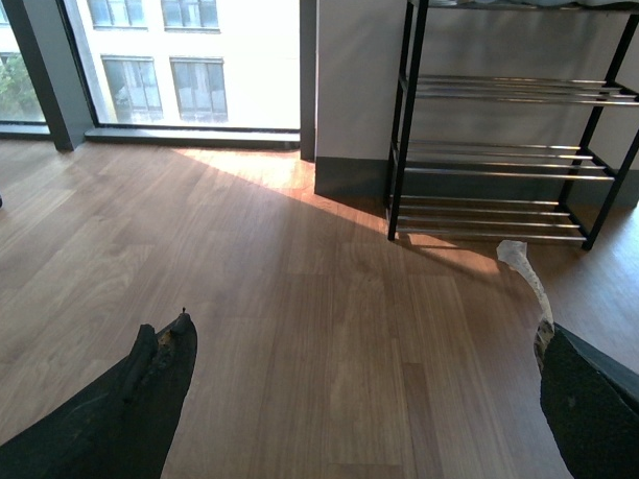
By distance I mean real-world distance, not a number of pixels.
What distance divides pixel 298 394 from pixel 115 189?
3.120 feet

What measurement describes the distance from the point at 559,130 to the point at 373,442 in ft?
3.357

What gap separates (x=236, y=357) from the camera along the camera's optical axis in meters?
0.727

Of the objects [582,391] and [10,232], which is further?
[10,232]

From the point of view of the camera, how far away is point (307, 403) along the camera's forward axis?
657 mm

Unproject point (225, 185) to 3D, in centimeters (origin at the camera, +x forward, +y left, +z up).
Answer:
(132.3, 29.8, 17.1)

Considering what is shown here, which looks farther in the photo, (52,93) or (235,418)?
(52,93)

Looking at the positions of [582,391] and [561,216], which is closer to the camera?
[582,391]

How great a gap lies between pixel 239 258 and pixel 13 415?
1.626ft

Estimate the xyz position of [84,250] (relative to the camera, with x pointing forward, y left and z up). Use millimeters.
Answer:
(997, 563, -28)

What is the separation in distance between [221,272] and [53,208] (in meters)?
0.623

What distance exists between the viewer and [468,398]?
66.2cm

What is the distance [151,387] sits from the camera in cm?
7.7

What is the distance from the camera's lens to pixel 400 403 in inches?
25.82

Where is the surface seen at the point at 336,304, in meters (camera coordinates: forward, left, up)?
(0.838, -0.035, -0.130)

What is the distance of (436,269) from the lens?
93.3cm

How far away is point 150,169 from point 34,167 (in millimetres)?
409

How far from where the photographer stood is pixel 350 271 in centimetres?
92.9

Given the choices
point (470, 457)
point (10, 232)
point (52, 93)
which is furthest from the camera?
point (52, 93)

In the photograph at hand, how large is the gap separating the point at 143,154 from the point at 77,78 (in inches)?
15.24

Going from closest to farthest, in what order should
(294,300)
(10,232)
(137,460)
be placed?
(137,460)
(294,300)
(10,232)

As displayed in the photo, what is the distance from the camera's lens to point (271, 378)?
0.694 metres

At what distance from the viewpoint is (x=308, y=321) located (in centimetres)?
79.6
